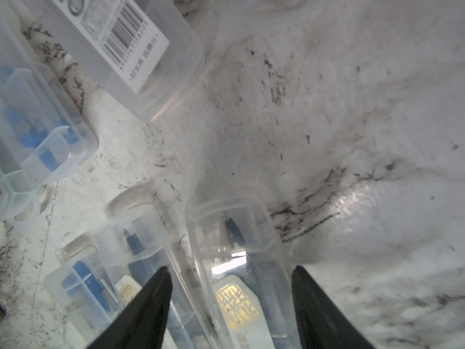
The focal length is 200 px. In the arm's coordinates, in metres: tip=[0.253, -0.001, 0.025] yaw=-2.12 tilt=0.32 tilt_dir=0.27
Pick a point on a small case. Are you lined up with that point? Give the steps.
Small case: pixel (235, 240)
Where the gripper would land: (233, 280)
Offset right in the image ≈ -0.001 m
Offset up in the image ≈ 0.015 m
Image right, in the arm's axes = (cos(yaw), sin(yaw)) = (cos(-2.12), sin(-2.12)) = (-0.522, -0.853)
Image up, in the arm's axes = (-sin(yaw), cos(yaw)) = (0.853, -0.522)
Move = offset right × image right + offset up × image up = -0.001 × (-0.522, -0.853) + 0.015 × (0.853, -0.522) = (0.013, -0.007) m
New position = tip + move = (0.253, -0.001) + (0.013, -0.007) = (0.266, -0.008) m
Length of the move = √(0.013² + (-0.007)²) = 0.015 m
Lined up (within 0.02 m)? 0.015 < 0.02, so yes
